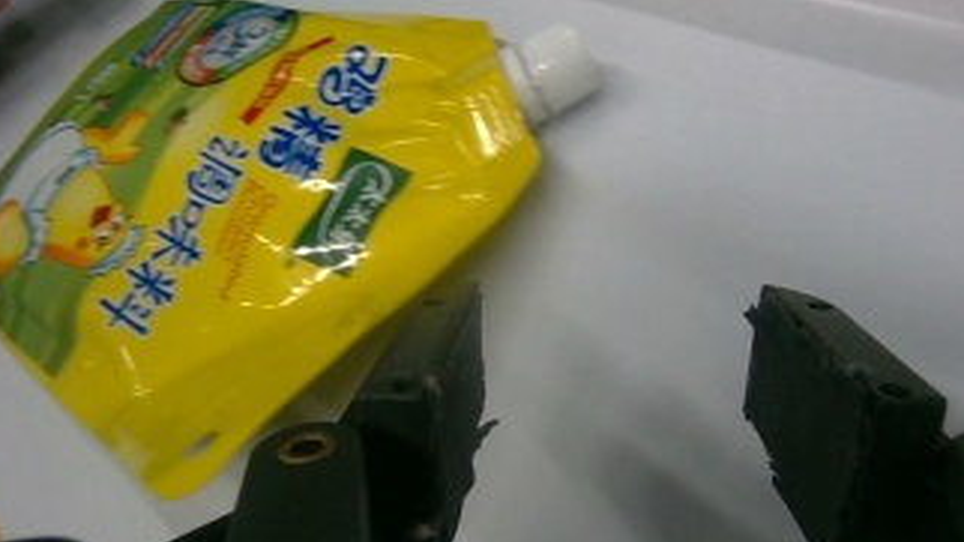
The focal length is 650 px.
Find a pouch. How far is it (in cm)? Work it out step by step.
Location: (223, 235)
Edge pixels: (35, 371), (434, 19)
Size in pixels = sqrt((434 - 35)^2 + (371 - 19)^2) = 532 px
True size: about 15.1 cm
Distance from the camera = focal length * true size / size in pixels = 650 * 15.1 / 532 = 18.4 cm
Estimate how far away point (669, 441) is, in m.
0.13
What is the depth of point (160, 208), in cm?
18.0
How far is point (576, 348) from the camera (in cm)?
14.8
